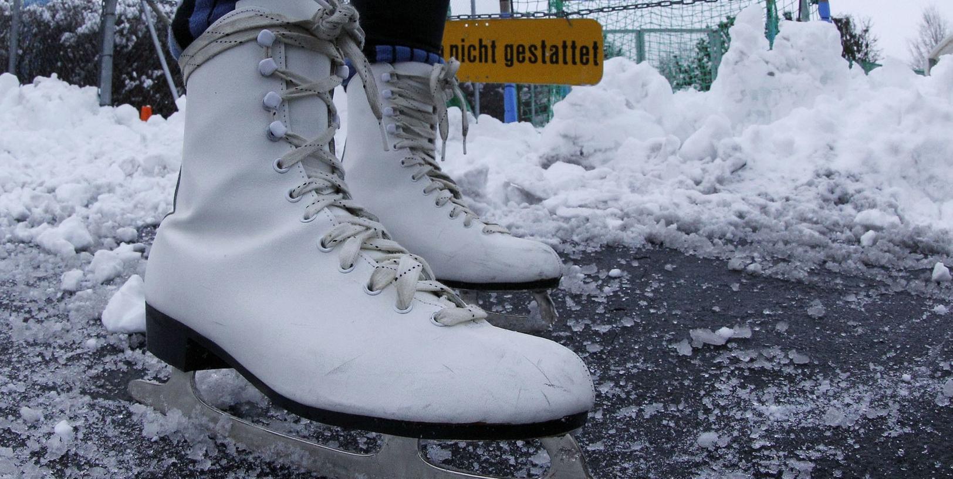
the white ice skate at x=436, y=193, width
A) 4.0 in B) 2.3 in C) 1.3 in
A) 4.0 in
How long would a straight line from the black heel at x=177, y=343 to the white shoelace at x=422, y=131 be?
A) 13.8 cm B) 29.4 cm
B) 29.4 cm
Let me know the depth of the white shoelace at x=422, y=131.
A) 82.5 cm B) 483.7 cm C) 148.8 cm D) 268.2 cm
A) 82.5 cm
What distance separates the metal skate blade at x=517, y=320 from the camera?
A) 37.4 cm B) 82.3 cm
B) 82.3 cm
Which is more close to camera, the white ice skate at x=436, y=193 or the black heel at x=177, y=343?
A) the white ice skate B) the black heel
B) the black heel
